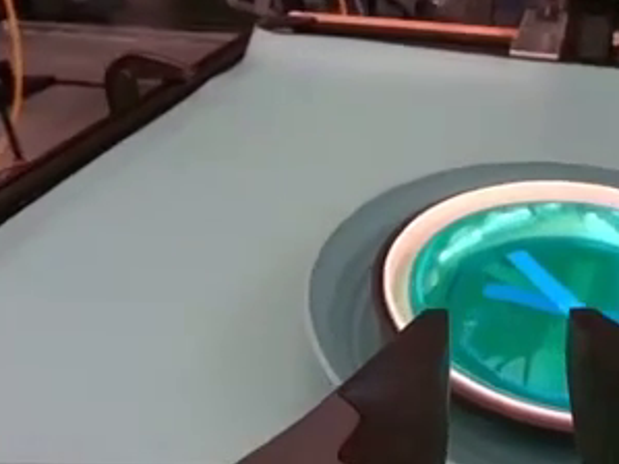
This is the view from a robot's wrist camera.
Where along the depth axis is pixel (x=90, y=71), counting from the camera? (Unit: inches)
It's 125.8 inches away.
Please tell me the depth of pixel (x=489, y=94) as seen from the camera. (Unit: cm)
60.2 centimetres or so.
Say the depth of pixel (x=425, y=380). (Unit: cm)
Estimated at 7.8 centimetres.
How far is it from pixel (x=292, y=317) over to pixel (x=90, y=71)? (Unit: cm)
About 308.4 centimetres.
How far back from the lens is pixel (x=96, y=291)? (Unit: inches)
About 15.5 inches from the camera.
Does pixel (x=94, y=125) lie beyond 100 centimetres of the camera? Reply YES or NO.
NO
